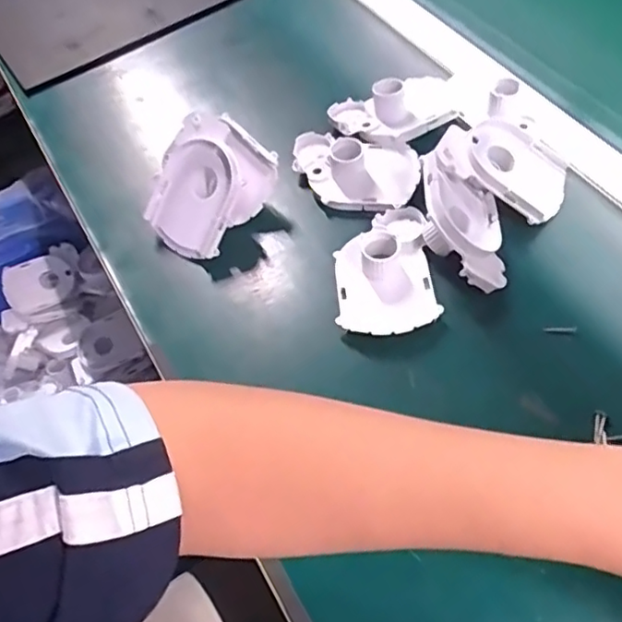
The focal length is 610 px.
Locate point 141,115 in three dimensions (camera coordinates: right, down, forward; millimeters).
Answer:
(-155, -179, 560)

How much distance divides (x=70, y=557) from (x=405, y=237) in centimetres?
30.0

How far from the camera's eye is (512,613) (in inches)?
12.36

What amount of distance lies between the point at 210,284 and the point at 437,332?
6.79 inches

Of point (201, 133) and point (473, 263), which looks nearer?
point (473, 263)

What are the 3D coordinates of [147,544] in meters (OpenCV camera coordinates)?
(-0.064, 0.091, 0.242)

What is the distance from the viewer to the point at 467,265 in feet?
1.306

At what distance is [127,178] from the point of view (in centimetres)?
52.9

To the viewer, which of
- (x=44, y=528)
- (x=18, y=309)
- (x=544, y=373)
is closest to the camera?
(x=44, y=528)

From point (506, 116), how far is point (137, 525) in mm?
402

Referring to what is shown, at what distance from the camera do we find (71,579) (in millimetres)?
228

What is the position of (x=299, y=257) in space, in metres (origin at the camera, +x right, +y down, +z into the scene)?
(-0.008, -0.040, 0.454)

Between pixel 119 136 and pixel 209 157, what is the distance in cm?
14.9

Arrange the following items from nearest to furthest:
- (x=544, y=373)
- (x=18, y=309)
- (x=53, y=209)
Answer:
(x=544, y=373)
(x=53, y=209)
(x=18, y=309)

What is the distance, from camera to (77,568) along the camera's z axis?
0.226m

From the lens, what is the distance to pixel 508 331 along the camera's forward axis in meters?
0.400

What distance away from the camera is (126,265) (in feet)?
1.545

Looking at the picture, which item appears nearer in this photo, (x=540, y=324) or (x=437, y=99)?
(x=540, y=324)

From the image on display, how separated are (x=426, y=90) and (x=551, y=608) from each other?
0.382 meters

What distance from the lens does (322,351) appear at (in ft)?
1.339

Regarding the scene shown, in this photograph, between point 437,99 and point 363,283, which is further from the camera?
point 437,99

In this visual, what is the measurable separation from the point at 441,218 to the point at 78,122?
366 mm

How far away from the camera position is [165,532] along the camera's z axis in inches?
9.59
